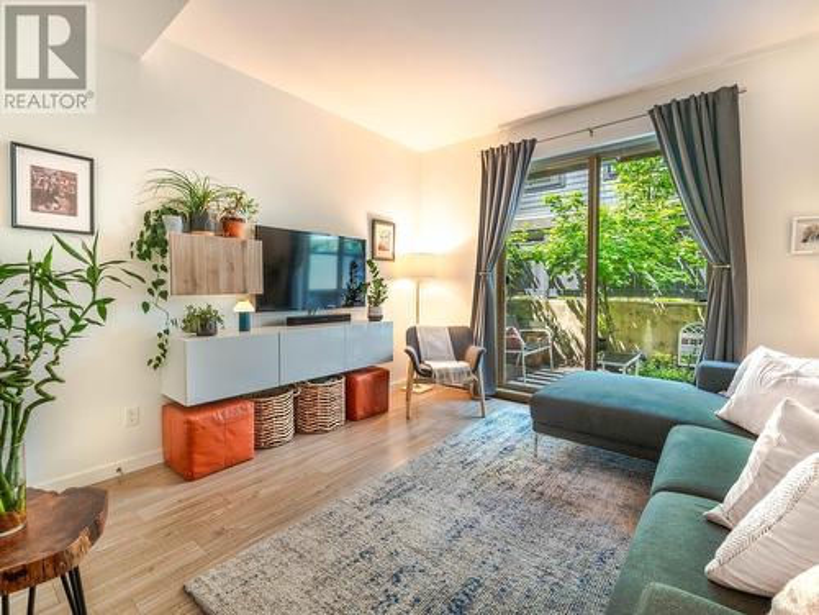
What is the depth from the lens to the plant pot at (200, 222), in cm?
248.8
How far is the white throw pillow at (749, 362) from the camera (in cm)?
226.2
